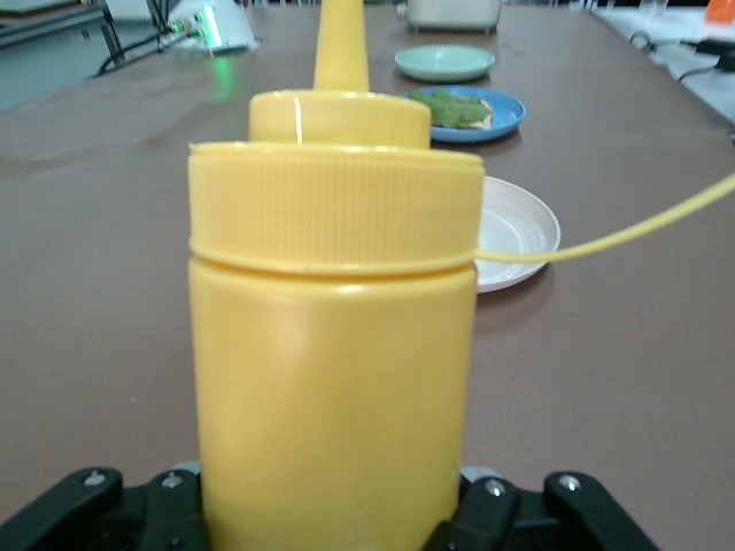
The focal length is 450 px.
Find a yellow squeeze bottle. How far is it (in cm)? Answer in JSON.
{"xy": [333, 276], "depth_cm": 6.9}
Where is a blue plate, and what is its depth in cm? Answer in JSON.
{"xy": [509, 111], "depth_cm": 67.0}
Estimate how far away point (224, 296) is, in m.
0.07
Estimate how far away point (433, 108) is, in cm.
63.2
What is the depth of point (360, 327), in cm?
7.0
